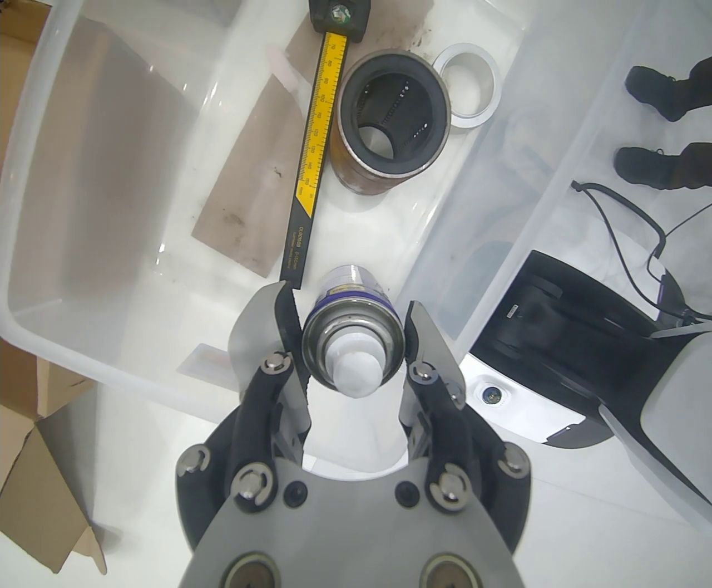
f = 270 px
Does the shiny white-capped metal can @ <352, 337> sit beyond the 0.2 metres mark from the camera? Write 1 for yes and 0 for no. 0
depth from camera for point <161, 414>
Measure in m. 0.223
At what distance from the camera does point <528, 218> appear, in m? 0.107
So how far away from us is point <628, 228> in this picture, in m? 0.924
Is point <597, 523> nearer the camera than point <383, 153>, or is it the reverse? point <383, 153>
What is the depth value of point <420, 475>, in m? 0.063
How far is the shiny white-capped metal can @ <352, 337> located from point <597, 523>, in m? 2.190
